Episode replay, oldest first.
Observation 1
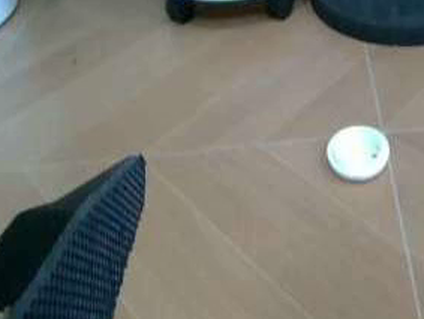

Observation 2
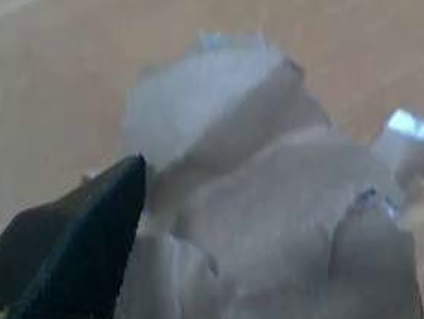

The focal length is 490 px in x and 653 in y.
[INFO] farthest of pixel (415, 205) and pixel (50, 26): Pixel (50, 26)
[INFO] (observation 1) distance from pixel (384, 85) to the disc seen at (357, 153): 17.4 cm
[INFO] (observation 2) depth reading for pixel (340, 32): 22.8 cm
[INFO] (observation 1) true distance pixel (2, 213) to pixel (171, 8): 50.4 cm
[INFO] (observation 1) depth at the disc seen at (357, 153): 70.3 cm
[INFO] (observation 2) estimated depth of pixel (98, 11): 25.1 cm
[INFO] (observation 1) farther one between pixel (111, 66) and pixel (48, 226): Pixel (111, 66)
